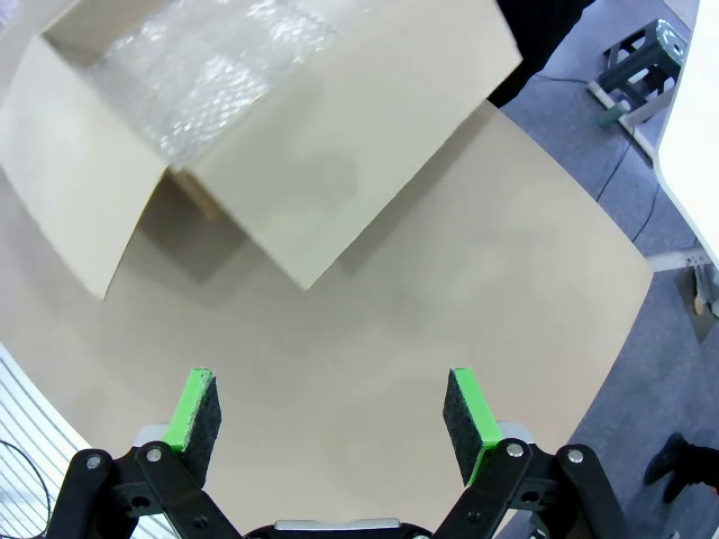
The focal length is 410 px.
Q1. How far is the surface at <642, 477> from the surface at <318, 302>?
A1. Around 191cm, point to point.

Q2. Please report the distance between the lens and the surface at <560, 226>.
A2. 45cm.

Q3. the surface at <437, 478> or the surface at <640, 518> nearer to camera
A3. The surface at <437, 478> is closer to the camera.

Q4. So how far away from us is the surface at <642, 477> in this picture?
A4. The camera is 140cm from the surface at <642, 477>.

